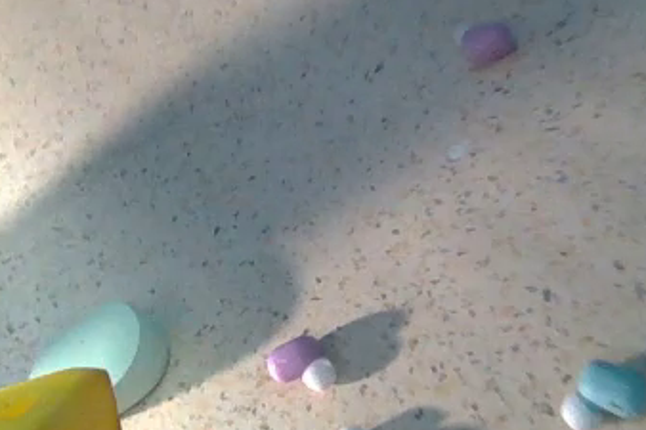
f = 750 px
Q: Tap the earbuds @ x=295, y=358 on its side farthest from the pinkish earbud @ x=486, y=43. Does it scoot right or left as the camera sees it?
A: Right.
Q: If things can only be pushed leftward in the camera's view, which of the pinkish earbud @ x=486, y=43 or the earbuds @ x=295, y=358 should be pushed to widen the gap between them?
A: The earbuds.
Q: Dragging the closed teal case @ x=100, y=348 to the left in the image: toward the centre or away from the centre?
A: Away from the centre.
